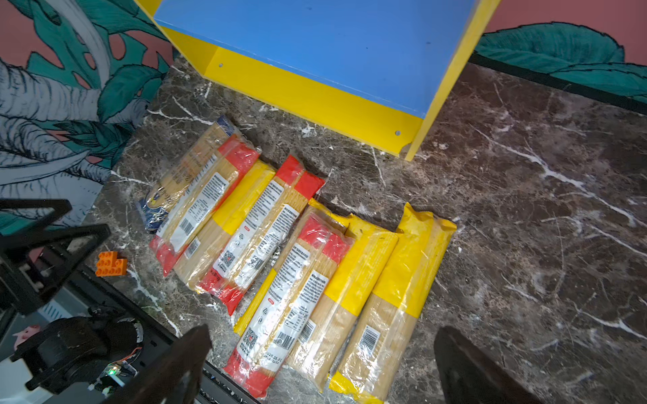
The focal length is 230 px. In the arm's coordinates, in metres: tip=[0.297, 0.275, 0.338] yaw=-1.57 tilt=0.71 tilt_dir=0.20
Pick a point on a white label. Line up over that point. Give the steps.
White label: pixel (239, 241)
Where the gripper would land: (351, 283)
Gap right in the picture ≈ -0.203 m
Gap up in the picture ≈ 0.065 m
Picture right, in the arm's axes = (cos(yaw), sin(yaw)) = (cos(-1.57), sin(-1.57)) = (0.001, -1.000)
Picture up, in the arm's axes = (-sin(yaw), cos(yaw)) = (1.000, 0.001)
Move = gap right × picture right + gap up × picture up = -0.203 × (0.001, -1.000) + 0.065 × (1.000, 0.001) = (0.065, 0.203) m
Target = tip + move = (0.297, 0.275) + (0.065, 0.203) = (0.362, 0.478) m
Distance to move = √(0.065² + 0.203²) = 0.213 m
Lined up before the move (within 0.02 m)? 0.213 ≥ 0.02, so no
